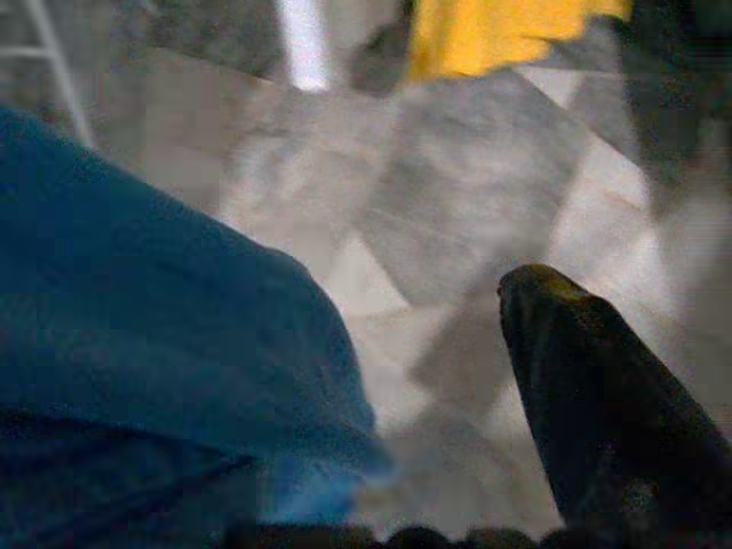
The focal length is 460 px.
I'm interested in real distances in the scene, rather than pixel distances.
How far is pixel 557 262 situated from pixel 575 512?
2.366ft

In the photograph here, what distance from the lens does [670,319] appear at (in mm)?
689

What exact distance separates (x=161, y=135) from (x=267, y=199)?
0.28 meters

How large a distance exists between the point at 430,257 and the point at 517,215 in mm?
164

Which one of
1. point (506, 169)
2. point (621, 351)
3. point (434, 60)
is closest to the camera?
point (621, 351)

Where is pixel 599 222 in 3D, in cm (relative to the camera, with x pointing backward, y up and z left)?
(-75.4, 8.0, -38.4)

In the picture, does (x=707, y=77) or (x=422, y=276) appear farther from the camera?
(x=707, y=77)

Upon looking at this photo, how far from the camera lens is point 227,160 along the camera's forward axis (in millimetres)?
864

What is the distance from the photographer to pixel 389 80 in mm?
905

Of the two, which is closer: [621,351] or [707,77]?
[621,351]

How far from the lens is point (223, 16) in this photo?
1.03m

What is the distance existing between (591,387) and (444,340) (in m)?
0.65

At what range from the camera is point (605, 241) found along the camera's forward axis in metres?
0.74

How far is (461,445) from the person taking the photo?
642 mm

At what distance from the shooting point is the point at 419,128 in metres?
0.85

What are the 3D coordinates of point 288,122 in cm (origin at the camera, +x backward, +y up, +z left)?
(-88.6, 28.5, 14.8)

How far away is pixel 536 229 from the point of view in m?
0.75
